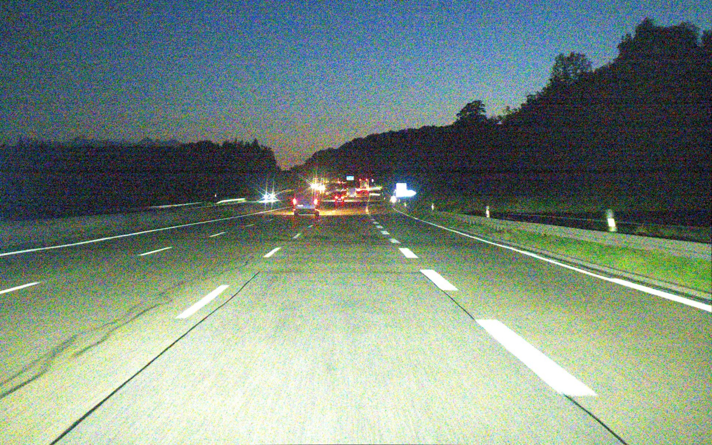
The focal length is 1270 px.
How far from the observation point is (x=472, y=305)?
19.1 m

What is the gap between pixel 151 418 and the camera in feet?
29.5

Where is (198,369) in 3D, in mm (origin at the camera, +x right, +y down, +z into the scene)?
(-1420, 1375, 11648)

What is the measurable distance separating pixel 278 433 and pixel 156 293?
42.1 feet

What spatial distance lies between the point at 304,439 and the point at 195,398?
183 centimetres

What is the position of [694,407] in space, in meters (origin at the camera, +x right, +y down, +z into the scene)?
(2.62, 1.45, 9.78)

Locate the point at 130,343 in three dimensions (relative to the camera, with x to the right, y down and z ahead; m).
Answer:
(-2.41, 1.35, 13.73)

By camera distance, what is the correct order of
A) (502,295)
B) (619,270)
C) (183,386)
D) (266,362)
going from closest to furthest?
(183,386) < (266,362) < (502,295) < (619,270)

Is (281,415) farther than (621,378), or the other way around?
(621,378)

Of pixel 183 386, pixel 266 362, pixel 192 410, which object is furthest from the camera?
pixel 266 362

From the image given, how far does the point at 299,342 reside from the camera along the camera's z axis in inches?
549

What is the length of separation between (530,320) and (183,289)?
757 cm

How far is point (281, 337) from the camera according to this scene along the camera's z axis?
47.6 feet

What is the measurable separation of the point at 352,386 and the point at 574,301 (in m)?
10.1

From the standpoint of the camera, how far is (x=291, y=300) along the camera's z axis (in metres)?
19.6

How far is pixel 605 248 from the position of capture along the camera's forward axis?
3328cm

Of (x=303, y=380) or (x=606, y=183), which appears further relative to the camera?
(x=606, y=183)

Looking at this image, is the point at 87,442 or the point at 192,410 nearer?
the point at 87,442

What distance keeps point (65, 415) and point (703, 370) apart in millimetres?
6018

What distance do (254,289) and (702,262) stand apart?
8.68 m

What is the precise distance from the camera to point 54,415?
9.16 metres

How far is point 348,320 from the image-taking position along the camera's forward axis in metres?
16.6

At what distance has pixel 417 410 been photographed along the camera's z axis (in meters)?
9.48
